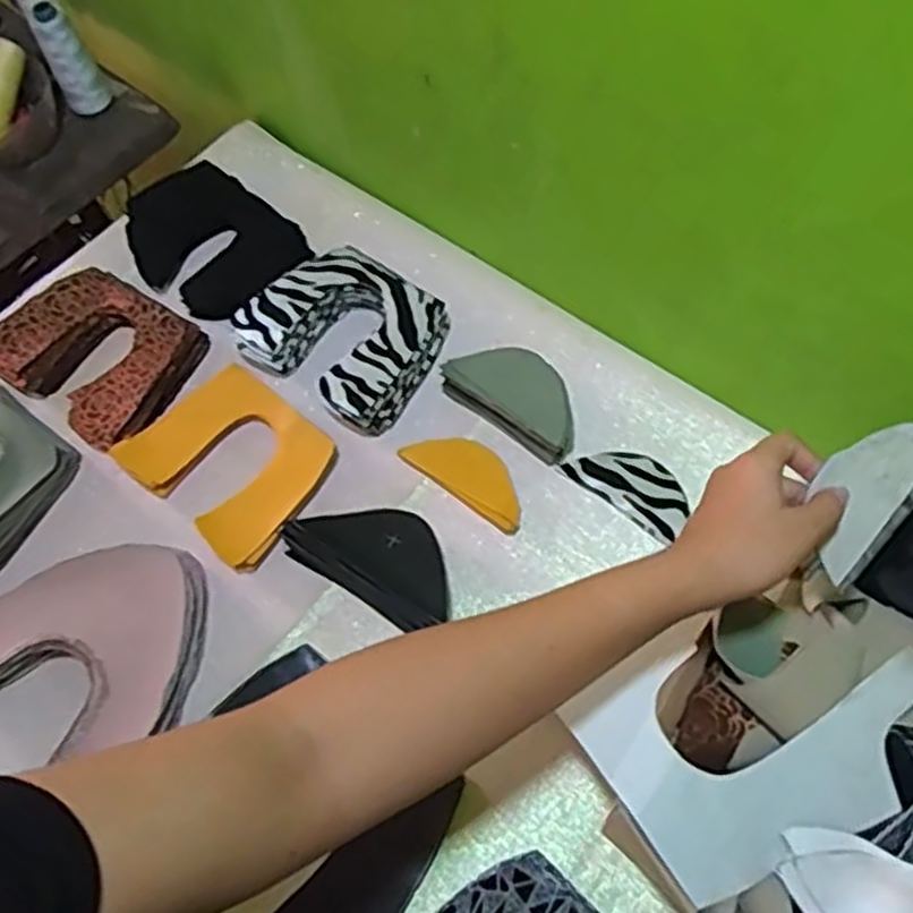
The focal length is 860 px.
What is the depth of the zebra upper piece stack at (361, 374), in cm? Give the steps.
Edges: (267, 285), (422, 384)
True size ≈ 15.7 cm
Size in the image = √((422 − 267)² + (384 − 285)²) = 184 px
Distance = focal length × true size ÷ size in the image = 860 × 15.7 ÷ 184 = 73.4 cm
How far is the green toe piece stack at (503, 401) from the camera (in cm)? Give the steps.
Edges: (442, 363), (571, 451)
True size ≈ 12.6 cm
Size in the image = √((571 − 442)² + (451 − 363)²) = 156 px
Distance = focal length × true size ÷ size in the image = 860 × 12.6 ÷ 156 = 69.5 cm
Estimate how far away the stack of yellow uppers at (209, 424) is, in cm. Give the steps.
Edges: (123, 440), (257, 565)
True size ≈ 14.7 cm
Size in the image = √((257 − 123)² + (565 − 440)²) = 183 px
Distance = focal length × true size ÷ size in the image = 860 × 14.7 ÷ 183 = 69.1 cm
